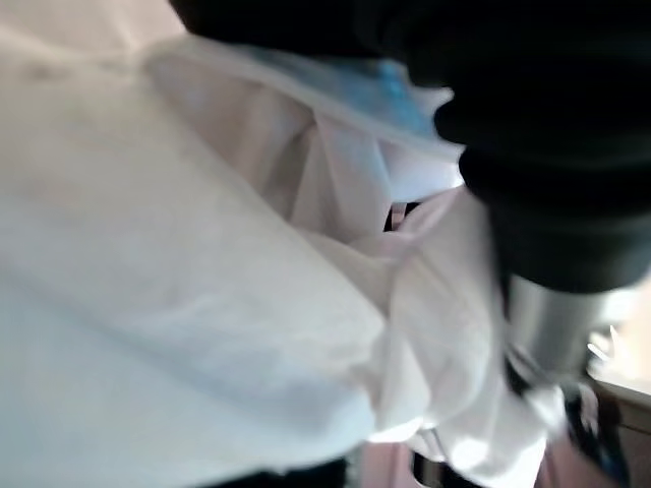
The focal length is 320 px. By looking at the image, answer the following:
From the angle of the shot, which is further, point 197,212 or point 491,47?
point 197,212

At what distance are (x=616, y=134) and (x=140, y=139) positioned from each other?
0.422ft

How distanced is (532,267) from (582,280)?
0.011 m

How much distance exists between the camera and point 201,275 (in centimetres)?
9.2

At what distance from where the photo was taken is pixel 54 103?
0.309 ft

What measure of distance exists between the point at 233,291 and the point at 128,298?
2.7 centimetres

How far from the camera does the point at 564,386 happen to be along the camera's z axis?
0.360 feet

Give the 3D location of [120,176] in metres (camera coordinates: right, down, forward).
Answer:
(-0.062, -0.025, 0.093)

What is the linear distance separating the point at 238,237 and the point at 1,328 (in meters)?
0.065

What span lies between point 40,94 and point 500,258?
14.8 cm

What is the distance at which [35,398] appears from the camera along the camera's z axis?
0.084 m

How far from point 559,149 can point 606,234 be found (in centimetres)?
2.6

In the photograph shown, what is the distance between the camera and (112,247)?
86 millimetres

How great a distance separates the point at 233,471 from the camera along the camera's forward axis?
3.77 inches

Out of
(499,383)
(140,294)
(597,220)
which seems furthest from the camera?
(499,383)

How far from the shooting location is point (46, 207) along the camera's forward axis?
0.082 meters

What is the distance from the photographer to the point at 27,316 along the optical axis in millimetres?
84

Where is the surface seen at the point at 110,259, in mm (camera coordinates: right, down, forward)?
(-60, -1, 86)

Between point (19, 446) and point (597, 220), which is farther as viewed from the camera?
point (19, 446)

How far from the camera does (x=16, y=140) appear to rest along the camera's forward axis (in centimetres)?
8.8

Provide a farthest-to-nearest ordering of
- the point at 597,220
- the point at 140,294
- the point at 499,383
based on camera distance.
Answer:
the point at 499,383 > the point at 140,294 > the point at 597,220

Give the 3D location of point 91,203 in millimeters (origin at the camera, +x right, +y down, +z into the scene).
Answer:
(-66, -16, 87)
